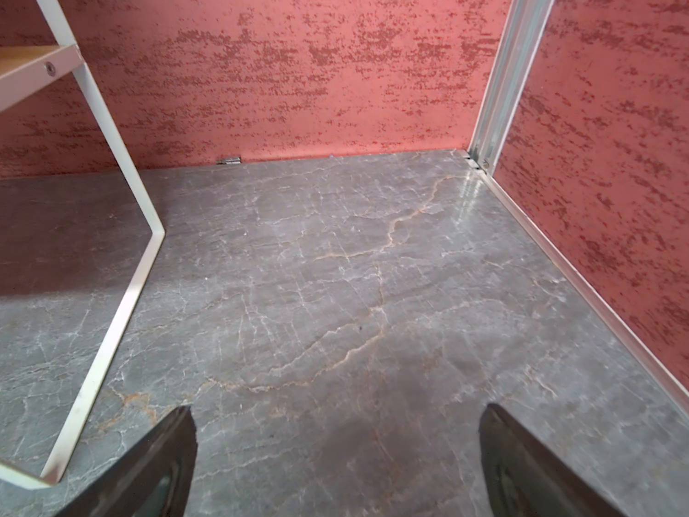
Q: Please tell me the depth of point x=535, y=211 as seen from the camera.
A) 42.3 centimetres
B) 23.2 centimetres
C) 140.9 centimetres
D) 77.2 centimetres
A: A
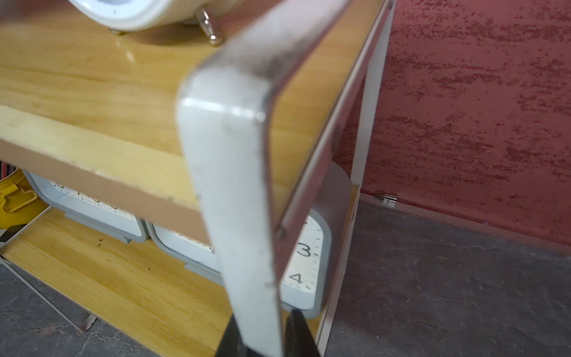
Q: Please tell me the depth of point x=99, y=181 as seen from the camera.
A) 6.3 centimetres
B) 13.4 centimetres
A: A
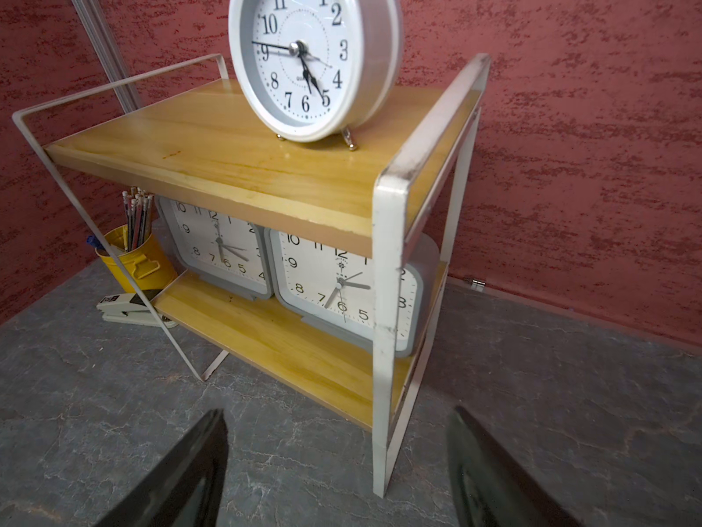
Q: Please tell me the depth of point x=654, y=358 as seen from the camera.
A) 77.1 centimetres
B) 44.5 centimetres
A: B
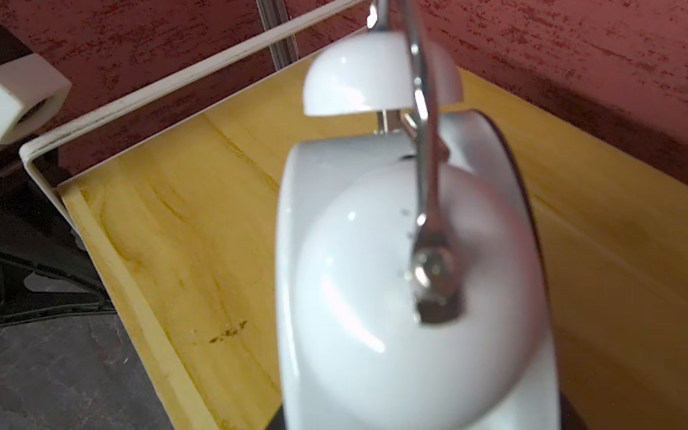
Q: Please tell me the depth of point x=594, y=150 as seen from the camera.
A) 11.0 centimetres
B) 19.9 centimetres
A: B
